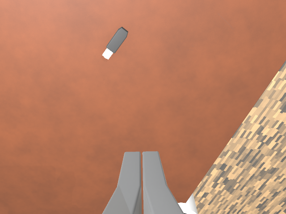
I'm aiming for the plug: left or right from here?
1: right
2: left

2

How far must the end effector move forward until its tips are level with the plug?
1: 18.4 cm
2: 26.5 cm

2

